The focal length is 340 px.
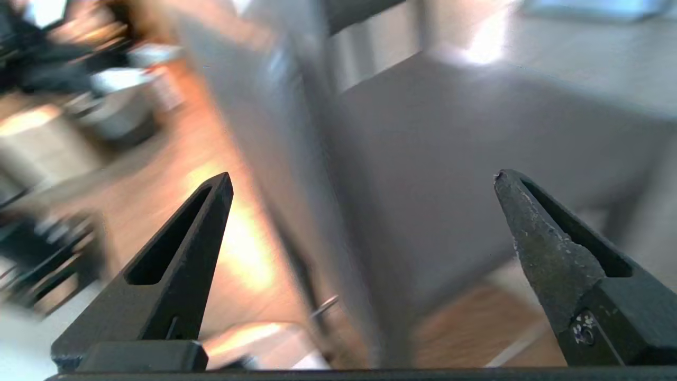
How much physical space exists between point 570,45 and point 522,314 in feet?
5.178

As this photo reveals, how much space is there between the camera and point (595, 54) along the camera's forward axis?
1.597 meters

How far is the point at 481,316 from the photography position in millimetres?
797

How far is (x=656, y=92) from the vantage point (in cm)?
130.0

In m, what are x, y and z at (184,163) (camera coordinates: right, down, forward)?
(-0.756, -0.137, 1.634)

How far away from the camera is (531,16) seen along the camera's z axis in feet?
6.806

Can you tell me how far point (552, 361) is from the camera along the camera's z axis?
0.705 metres

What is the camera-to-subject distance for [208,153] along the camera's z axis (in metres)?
1.639

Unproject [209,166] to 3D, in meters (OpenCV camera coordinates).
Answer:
(-0.603, -0.115, 1.552)

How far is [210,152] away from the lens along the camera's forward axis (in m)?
1.642

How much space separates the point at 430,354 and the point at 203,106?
1878 millimetres

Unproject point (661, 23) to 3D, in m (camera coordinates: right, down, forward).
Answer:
(1.580, -0.836, 1.668)

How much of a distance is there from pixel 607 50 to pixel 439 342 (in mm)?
1686

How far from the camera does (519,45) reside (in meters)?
1.819

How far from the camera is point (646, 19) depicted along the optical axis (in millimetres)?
1695
